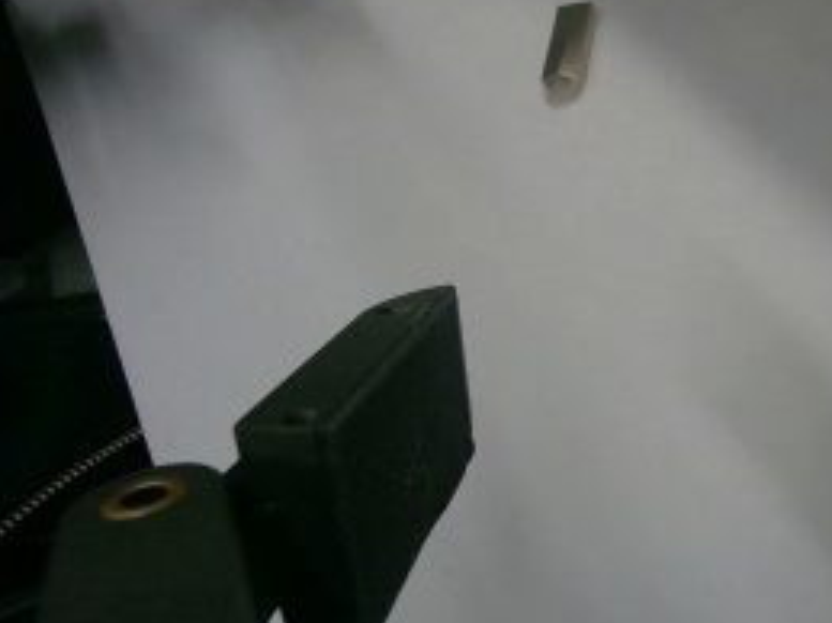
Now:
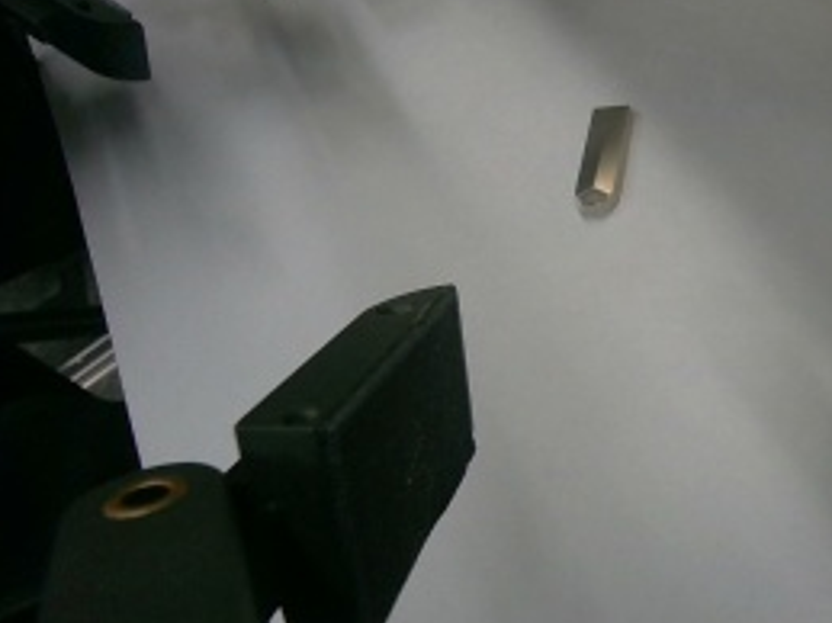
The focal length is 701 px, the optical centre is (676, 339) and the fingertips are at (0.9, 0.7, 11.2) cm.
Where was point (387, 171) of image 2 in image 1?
[359, 78]
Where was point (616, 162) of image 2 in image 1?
[580, 52]
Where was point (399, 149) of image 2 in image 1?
[371, 61]
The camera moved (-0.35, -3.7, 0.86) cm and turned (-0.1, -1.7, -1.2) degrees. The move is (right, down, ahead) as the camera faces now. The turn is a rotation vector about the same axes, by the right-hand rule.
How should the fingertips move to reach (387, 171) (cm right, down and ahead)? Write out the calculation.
Match in image 1: (359, 78)
Lens distortion: small
Without the rotation = (359, 78) rotated by (0.1, 1.7, 1.2) degrees = (389, 74)
Parallax in y = 74 - 171 = -97 px
Pixels from centre = 74 - 339 = -265 px
Depth = (focal length * move down - pixels from centre * move ahead) / parallax = (701 * (-3.7) - (-265) * 0.86) / (-97) = (-2593.7 - (-227.9)) / (-97) = -2365.8 / (-97) = 24.4 cm
Right of the camera = (x - centre x) * depth / focal length = (387 - 676) * 24.4 / 701 = -10.1 cm
Down from the camera = (y - centre y) * depth / focal length = (171 - 339) * 24.4 / 701 = -5.8 cm
From the fingertips = (right, down, depth) - fingertips = (-10.1, -5.8, 24.4) - (0.9, 0.7, 11.2) = (-11.0, -6.5, 13.2) cm
Would closing now pinch that exact spot? no
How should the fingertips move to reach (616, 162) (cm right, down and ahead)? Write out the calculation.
Match in image 1: (580, 52)
Lens distortion: small
Without the rotation = (580, 52) rotated by (0.1, 1.7, 1.2) degrees = (607, 50)
Parallax in y = 50 - 162 = -112 px
Pixels from centre = 50 - 339 = -289 px
Depth = (focal length * move down - pixels from centre * move ahead) / parallax = (701 * (-3.7) - (-289) * 0.86) / (-112) = (-2593.7 - (-248.54)) / (-112) = -2345.16 / (-112) = 20.9 cm
Right of the camera = (x - centre x) * depth / focal length = (616 - 676) * 20.9 / 701 = -1.8 cm
Down from the camera = (y - centre y) * depth / focal length = (162 - 339) * 20.9 / 701 = -5.3 cm
From the fingertips = (right, down, depth) - fingertips = (-1.8, -5.3, 20.9) - (0.9, 0.7, 11.2) = (-2.7, -6.0, 9.7) cm
Would closing now pinch that exact spot? no
